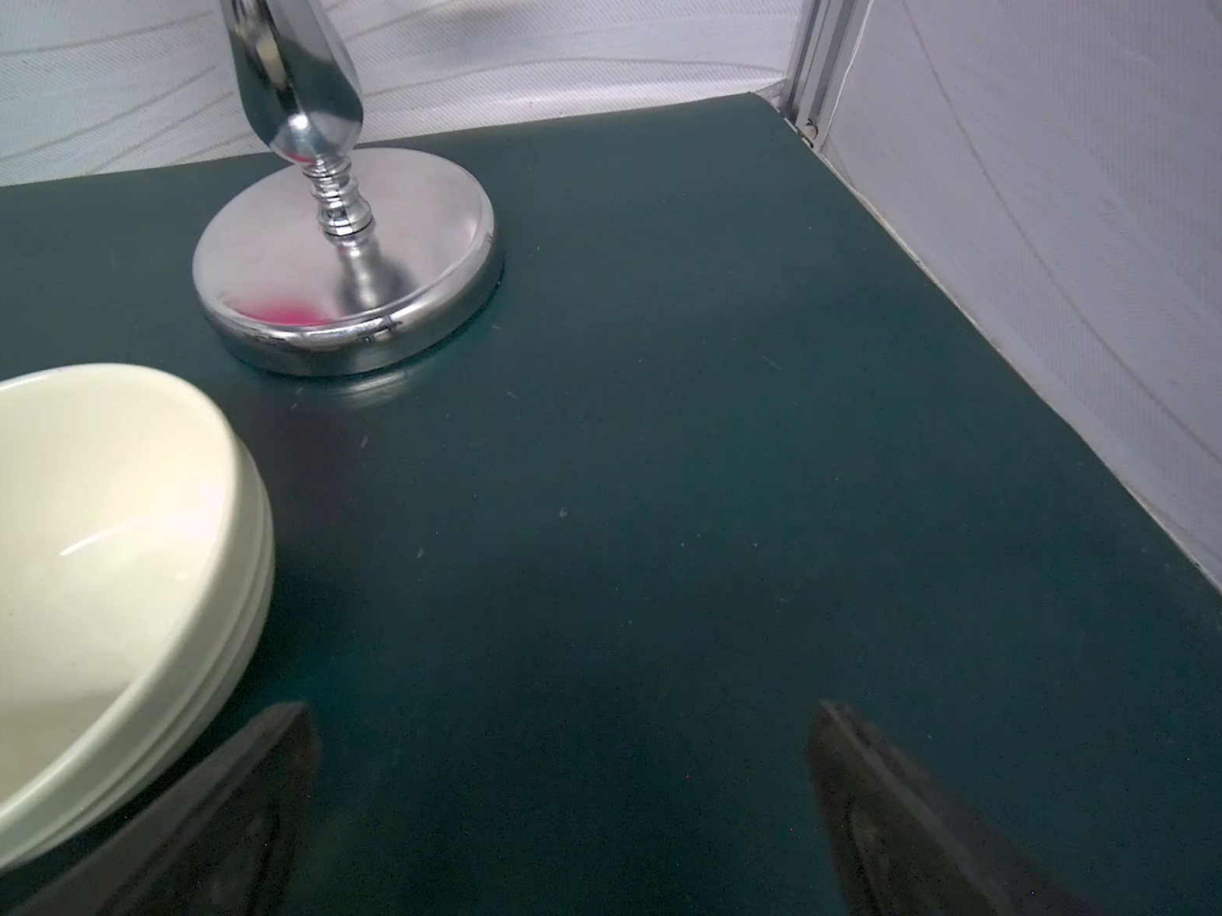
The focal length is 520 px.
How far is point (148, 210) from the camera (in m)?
0.328
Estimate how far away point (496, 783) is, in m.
0.147
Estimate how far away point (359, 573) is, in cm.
18.3
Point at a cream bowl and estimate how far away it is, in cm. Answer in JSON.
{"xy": [31, 553], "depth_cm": 15.8}
